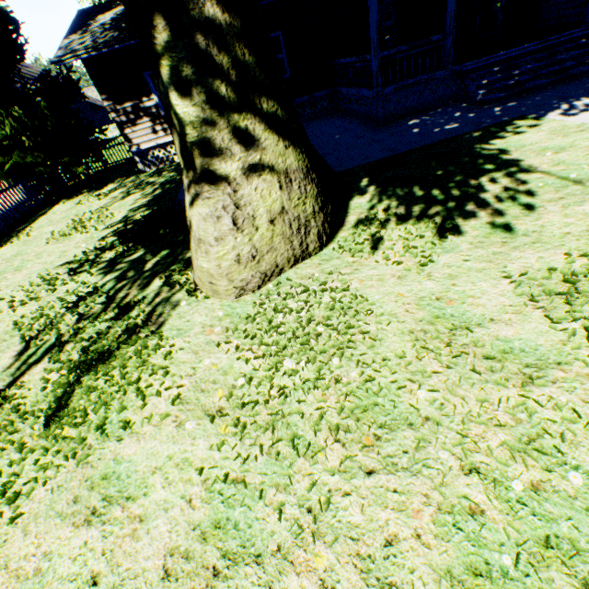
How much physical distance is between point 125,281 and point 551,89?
13222 millimetres

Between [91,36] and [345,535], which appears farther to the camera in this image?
[91,36]

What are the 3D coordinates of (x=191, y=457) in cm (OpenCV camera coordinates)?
(-96, 153, 276)

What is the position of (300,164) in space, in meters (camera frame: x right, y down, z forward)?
(0.09, -1.94, 4.40)

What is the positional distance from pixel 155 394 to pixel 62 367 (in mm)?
1846

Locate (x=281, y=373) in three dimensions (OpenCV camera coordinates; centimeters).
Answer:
(-15, 87, 326)

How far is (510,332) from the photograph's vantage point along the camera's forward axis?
298cm

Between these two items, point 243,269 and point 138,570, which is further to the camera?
point 243,269

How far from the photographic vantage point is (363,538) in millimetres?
2025

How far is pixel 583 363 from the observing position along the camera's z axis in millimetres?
2572

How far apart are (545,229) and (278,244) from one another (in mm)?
3747

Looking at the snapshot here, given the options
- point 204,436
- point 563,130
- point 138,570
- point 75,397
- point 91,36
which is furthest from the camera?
point 91,36

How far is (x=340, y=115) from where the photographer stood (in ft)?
45.5

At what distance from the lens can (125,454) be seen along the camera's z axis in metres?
2.95

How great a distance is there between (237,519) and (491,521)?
1.79 meters

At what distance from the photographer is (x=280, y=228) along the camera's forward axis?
4.44 meters

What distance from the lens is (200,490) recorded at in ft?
8.27

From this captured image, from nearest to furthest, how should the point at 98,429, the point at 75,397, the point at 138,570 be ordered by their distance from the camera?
the point at 138,570 → the point at 98,429 → the point at 75,397

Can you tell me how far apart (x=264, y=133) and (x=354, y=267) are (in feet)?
7.33

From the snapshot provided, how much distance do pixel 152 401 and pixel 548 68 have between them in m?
14.6

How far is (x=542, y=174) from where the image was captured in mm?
5258

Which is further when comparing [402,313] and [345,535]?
[402,313]

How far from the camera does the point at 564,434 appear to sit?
216 cm
